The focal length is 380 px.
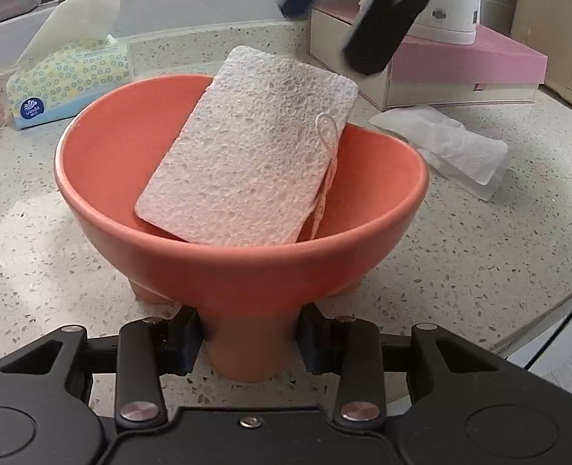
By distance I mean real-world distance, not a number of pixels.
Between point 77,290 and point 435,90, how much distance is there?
356 mm

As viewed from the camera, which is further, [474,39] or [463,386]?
[474,39]

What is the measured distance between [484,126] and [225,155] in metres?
0.299

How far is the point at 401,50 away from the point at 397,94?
0.148 ft

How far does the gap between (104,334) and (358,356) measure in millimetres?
130

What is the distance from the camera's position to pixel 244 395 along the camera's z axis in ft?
0.475

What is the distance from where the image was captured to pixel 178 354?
92 mm

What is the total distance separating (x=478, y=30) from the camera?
0.398 meters

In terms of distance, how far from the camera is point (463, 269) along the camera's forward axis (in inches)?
7.90

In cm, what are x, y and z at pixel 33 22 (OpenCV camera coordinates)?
(-30.1, -25.4, 32.1)

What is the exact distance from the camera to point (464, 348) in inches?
3.21

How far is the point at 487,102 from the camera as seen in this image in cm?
37.6

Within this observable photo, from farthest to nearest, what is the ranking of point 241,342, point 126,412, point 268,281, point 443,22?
point 443,22 > point 241,342 > point 268,281 > point 126,412

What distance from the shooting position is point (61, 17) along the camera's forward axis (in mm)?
273

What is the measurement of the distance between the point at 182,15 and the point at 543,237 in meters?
0.453

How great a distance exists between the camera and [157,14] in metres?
0.385

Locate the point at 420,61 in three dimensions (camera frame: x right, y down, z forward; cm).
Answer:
(13.0, -15.7, 30.8)

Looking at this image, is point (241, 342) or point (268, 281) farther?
point (241, 342)

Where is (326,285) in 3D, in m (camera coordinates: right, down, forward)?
(0.011, 0.014, 0.100)

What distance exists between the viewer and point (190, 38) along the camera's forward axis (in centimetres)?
41.4

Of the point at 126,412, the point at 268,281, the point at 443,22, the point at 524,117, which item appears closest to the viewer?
the point at 126,412

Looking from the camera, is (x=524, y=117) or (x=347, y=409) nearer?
(x=347, y=409)
